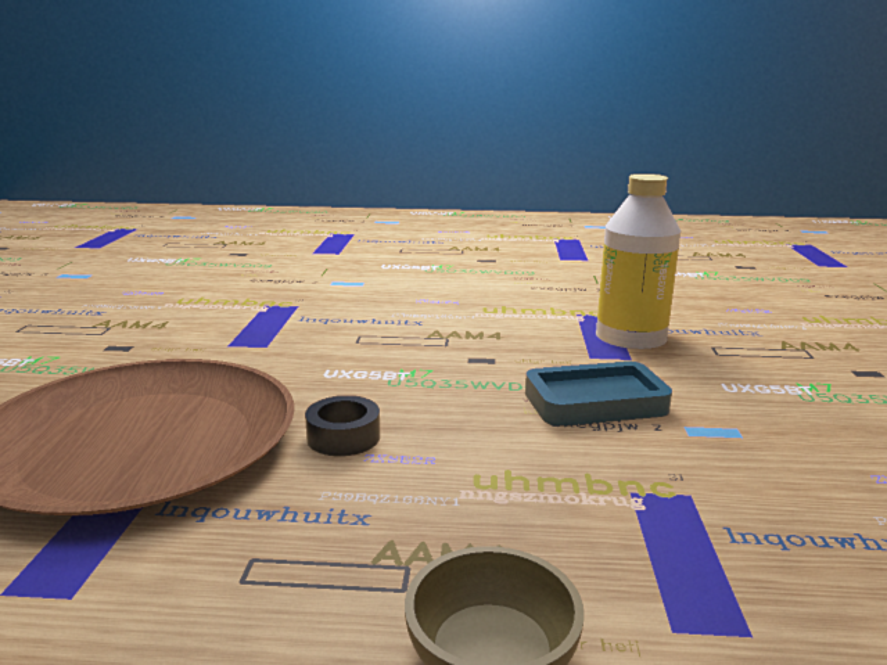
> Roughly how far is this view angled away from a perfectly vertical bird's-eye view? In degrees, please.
About 69°.
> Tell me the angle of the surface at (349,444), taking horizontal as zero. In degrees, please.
About 90°.
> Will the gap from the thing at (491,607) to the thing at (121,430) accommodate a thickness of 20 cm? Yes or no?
No.
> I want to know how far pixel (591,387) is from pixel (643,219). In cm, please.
About 15 cm.
